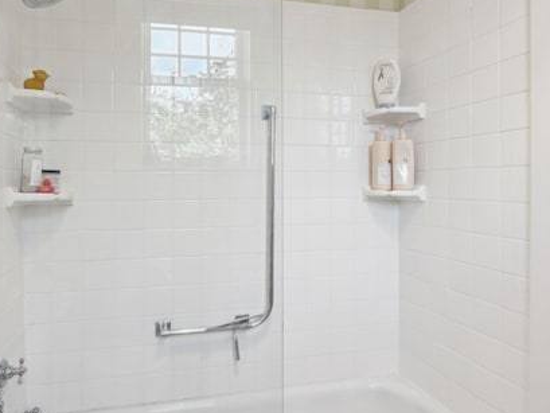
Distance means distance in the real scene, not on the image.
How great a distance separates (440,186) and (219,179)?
823mm

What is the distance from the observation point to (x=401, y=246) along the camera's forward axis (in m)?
1.79

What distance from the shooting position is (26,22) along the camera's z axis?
1086 millimetres

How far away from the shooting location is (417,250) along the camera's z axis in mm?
1691

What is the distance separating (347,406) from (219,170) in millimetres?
1107

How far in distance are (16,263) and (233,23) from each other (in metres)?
1.00

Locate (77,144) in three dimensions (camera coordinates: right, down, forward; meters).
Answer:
(-0.60, -0.19, 1.19)

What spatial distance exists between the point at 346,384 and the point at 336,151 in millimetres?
948

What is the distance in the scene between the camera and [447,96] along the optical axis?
1.50 meters

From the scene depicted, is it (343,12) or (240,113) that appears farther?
(343,12)

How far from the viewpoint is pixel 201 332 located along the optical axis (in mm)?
1331

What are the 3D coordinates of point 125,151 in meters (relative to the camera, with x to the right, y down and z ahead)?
(-0.46, -0.17, 1.21)

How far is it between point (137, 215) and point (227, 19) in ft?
2.22

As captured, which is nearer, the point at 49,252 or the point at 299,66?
the point at 49,252

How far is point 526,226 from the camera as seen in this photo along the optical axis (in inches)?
48.6

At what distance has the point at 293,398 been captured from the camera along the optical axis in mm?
1632

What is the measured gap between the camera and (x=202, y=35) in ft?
4.02

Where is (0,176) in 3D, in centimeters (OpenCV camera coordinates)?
(-75, -8, 105)

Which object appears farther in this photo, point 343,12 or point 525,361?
point 343,12

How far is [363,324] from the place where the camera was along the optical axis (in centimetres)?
176

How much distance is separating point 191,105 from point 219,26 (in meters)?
0.27
